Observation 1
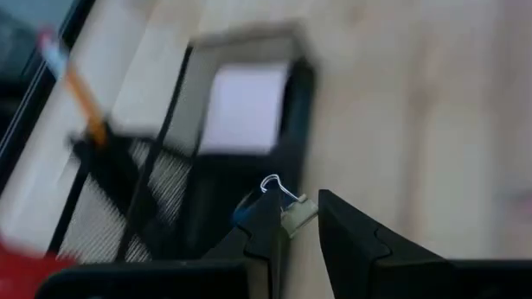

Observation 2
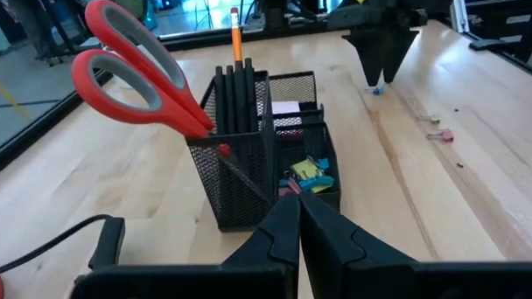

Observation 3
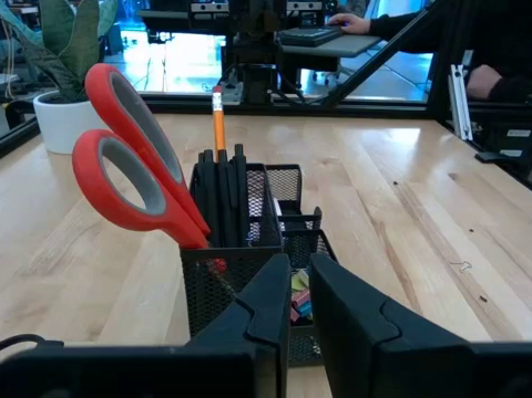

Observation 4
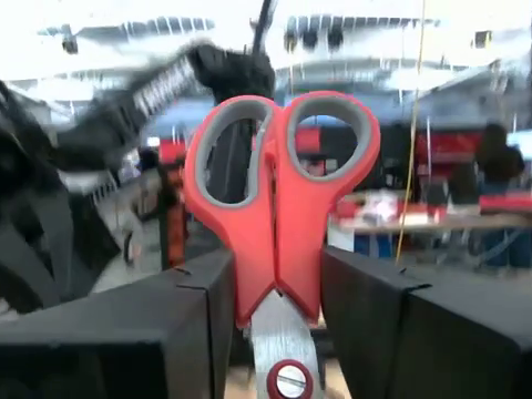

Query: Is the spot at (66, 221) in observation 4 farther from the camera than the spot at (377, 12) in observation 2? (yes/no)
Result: No
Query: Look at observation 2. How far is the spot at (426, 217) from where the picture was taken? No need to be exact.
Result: 9 inches
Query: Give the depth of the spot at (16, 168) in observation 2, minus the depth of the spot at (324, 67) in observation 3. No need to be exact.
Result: -27 inches
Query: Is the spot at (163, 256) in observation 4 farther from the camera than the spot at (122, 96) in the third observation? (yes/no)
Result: Yes
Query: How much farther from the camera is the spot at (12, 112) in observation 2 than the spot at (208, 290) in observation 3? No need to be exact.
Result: 94 inches
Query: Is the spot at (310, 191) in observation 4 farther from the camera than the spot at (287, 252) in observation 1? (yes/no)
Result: No
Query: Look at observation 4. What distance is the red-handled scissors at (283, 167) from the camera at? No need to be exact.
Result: 5 inches
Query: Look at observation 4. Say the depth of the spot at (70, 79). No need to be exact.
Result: 159 inches
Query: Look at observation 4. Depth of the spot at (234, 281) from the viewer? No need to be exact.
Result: 4 inches
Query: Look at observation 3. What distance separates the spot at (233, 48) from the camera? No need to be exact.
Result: 27 inches
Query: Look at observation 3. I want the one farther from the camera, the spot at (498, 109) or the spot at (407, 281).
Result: The spot at (498, 109)
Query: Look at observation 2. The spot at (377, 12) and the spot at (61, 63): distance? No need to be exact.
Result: 167 inches
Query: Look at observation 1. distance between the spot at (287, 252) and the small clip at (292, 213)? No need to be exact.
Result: 5 inches
